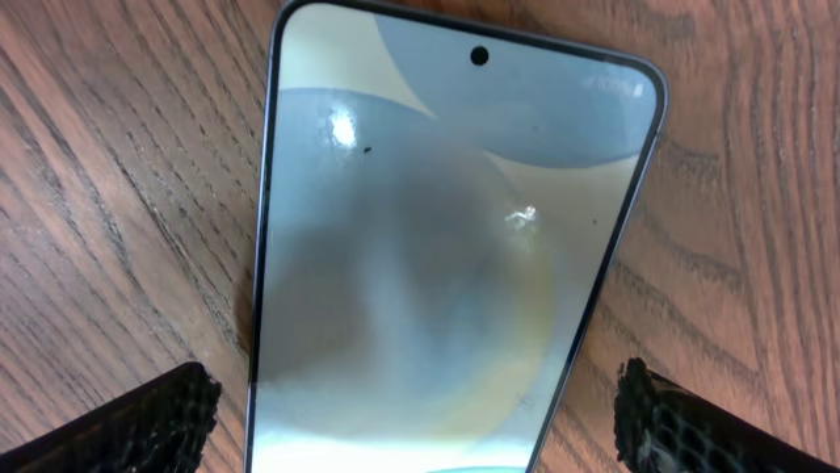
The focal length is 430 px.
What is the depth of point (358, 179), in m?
0.087
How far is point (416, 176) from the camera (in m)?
0.087
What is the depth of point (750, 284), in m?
0.108
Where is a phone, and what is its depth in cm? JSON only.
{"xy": [462, 132], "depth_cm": 8.5}
